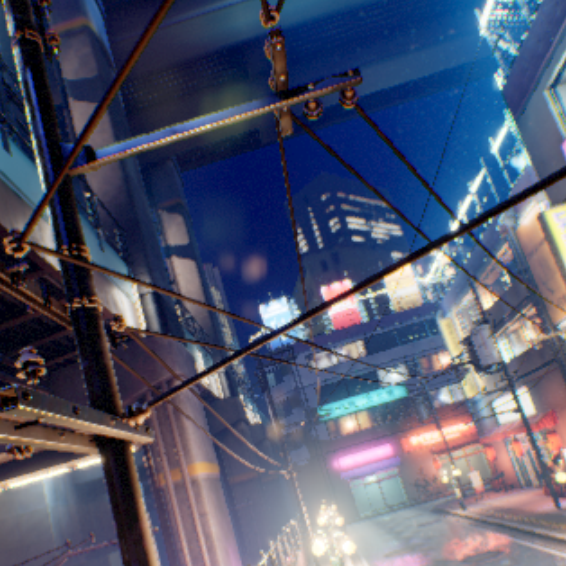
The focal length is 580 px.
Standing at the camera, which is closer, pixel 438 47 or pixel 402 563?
pixel 402 563

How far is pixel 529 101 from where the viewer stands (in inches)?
656

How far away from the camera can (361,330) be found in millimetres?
50964

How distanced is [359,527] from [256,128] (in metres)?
27.4

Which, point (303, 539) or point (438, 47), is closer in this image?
point (303, 539)

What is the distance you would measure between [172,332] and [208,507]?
5768 mm

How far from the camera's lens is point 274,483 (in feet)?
140

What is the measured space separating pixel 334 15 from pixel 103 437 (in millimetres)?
29683

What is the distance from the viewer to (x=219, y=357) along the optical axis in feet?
106

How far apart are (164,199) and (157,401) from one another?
111 feet

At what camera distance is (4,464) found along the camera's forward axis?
18.2 meters

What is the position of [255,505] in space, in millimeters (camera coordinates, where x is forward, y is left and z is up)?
(29483, 1540, -12060)

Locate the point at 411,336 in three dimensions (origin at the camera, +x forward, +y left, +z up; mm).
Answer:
(51125, -11281, -5086)

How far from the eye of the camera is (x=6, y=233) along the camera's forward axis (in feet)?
34.8

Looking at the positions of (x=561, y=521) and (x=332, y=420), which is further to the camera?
(x=332, y=420)

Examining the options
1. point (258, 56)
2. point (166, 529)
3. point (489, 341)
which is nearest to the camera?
point (166, 529)

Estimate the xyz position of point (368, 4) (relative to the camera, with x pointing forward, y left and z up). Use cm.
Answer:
(2980, -400, 1294)

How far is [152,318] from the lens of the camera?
60.9 ft

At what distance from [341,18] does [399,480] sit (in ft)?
117

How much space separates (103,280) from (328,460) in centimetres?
3615

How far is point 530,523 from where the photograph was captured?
66.9 feet

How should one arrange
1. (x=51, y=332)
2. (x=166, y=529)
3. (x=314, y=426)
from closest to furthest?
(x=51, y=332) → (x=166, y=529) → (x=314, y=426)

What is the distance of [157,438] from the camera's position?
55.9ft
